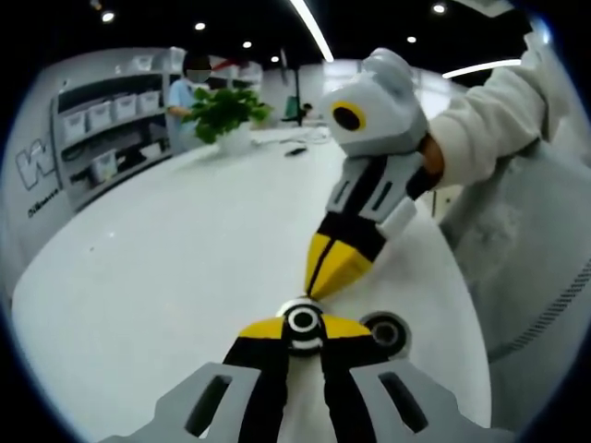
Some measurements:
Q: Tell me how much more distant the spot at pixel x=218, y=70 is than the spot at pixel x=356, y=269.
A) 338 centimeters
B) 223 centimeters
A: B)
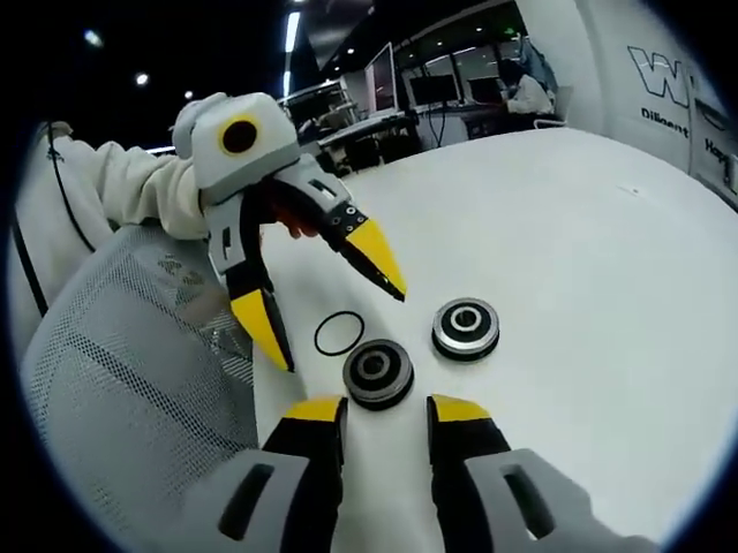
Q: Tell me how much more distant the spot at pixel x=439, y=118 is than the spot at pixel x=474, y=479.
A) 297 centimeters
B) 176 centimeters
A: B)
